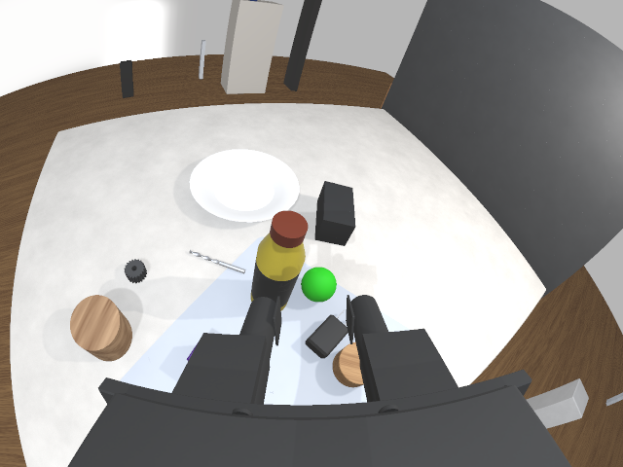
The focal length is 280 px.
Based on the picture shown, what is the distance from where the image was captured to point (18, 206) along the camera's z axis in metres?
1.14

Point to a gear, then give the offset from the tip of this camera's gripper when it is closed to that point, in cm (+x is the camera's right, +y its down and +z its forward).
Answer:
(135, 270), offset (-21.0, 1.1, 15.9)

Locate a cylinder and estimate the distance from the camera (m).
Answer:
(348, 367), 0.266 m

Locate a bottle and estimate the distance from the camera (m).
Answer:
(279, 258), 0.231 m

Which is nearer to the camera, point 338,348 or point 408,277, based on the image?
point 338,348

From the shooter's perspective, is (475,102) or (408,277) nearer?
(408,277)

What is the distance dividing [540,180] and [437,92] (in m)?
0.37

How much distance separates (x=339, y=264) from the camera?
1.255 feet

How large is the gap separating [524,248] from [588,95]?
1.284ft

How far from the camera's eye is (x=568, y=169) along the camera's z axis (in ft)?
1.29

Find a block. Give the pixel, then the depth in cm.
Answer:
(335, 214), 37.7 cm

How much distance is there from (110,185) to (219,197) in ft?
0.64

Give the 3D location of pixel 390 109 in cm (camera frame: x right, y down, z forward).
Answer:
(26.0, -40.7, 81.7)

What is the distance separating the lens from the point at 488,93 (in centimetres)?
51.8

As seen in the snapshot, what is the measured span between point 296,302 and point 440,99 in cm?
67.2

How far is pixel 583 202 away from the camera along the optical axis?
37.5cm

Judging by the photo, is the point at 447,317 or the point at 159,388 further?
the point at 447,317

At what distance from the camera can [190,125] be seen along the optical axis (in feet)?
1.69

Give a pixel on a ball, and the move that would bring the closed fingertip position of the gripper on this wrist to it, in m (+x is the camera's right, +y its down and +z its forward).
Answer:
(318,284), offset (0.007, 0.024, 0.186)

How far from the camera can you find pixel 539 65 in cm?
37.6

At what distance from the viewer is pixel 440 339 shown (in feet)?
1.12

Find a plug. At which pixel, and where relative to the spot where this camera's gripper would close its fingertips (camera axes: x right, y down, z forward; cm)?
(327, 337), offset (1.7, 8.1, 16.9)

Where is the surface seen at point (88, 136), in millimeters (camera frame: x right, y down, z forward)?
(-471, -204, 421)
